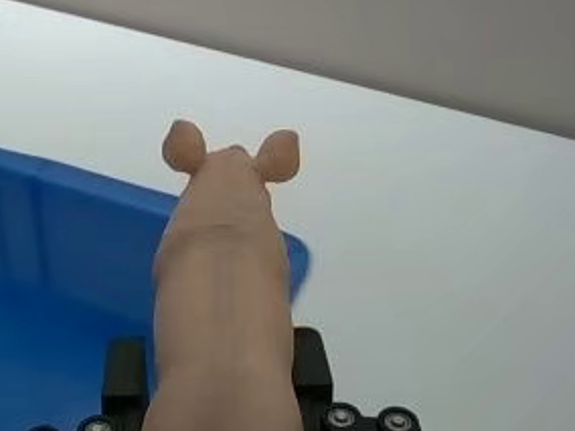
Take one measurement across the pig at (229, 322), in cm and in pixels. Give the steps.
Real size: about 2.7 cm
Edges: (154, 322), (292, 322)
Size in the image = 292 - 154 = 138 px
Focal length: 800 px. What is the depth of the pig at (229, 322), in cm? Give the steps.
Depth = focal length * real size / size in the image = 800 * 2.7 / 138 = 15.7 cm
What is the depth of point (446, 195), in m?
0.455
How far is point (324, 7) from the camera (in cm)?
54.3
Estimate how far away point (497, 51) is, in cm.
50.6
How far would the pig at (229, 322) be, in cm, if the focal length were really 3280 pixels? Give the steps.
Depth = focal length * real size / size in the image = 3280 * 2.7 / 138 = 64.2 cm
